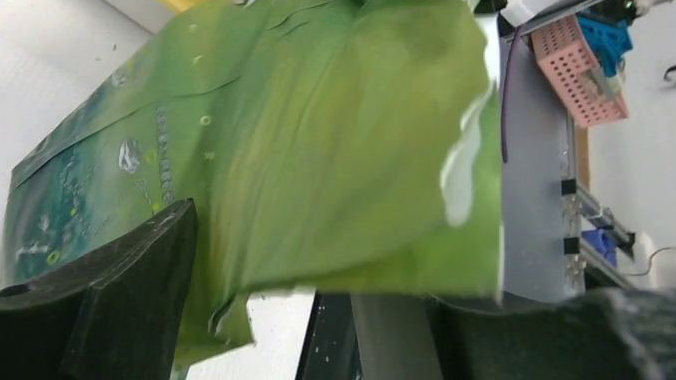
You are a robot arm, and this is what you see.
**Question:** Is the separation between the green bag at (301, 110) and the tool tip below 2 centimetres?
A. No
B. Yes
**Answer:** A.

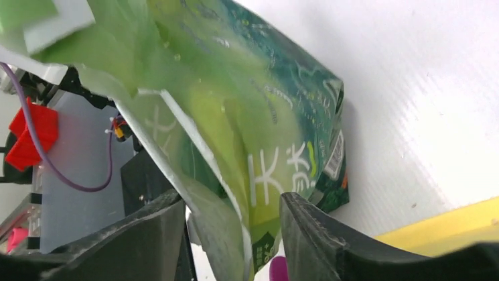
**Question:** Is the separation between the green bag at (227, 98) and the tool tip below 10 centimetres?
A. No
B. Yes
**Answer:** B.

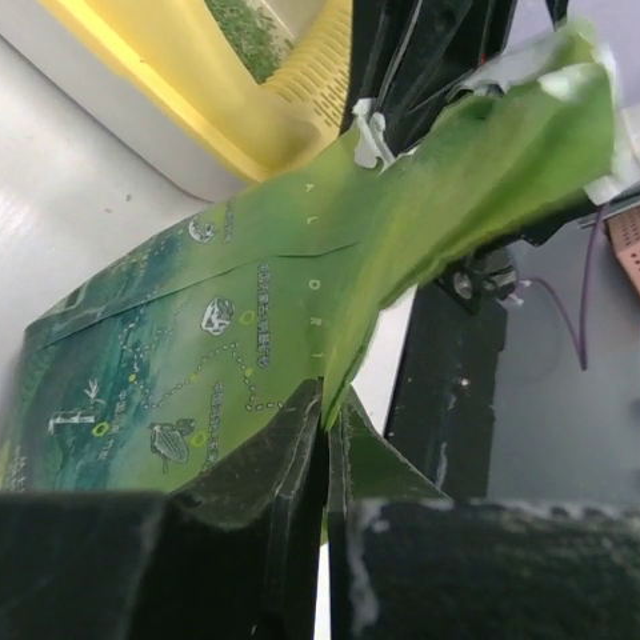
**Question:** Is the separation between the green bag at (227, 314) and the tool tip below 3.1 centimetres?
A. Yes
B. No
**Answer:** B.

